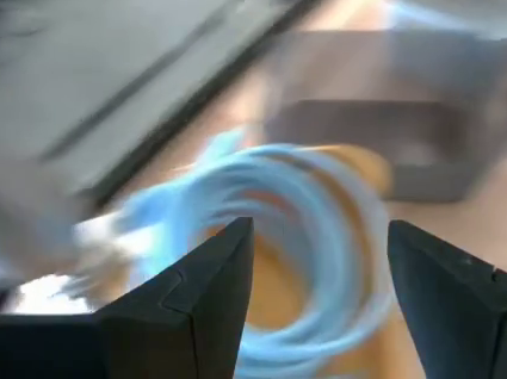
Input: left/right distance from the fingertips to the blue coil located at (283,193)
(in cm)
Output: left: 1.3cm
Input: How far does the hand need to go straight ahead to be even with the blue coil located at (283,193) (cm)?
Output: 15.1cm
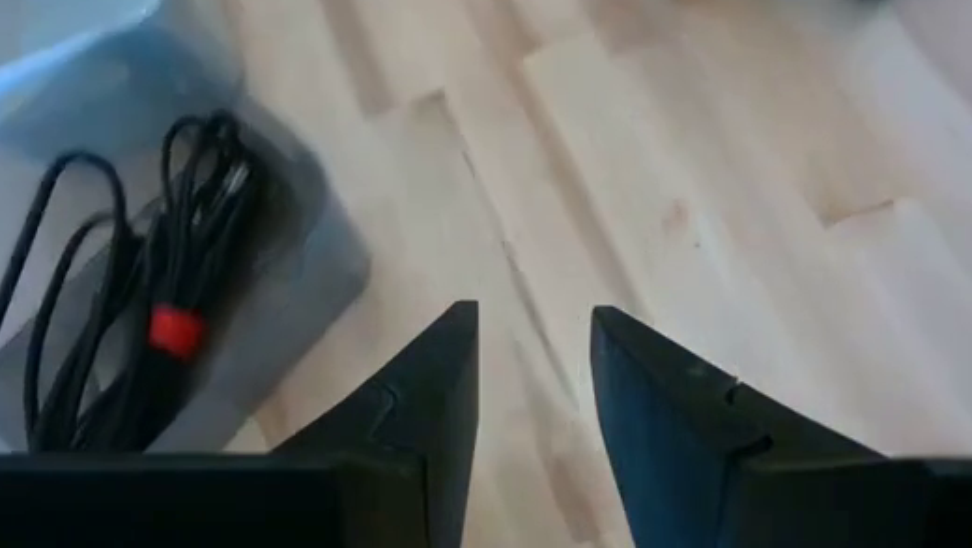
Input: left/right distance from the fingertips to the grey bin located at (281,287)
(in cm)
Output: left: 10.5cm
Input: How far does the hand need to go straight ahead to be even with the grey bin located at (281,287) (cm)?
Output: 16.4cm
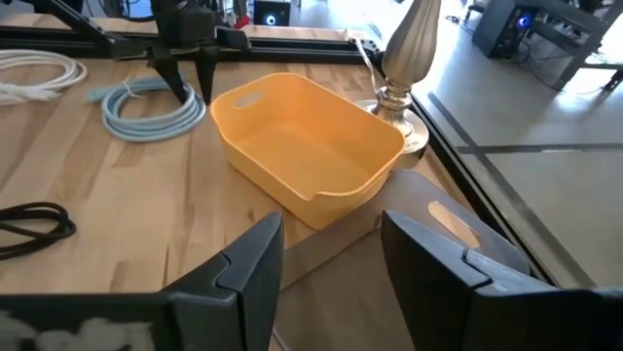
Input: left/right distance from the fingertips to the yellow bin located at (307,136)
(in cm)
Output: left: 1.7cm
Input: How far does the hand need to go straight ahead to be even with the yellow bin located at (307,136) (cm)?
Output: 35.0cm
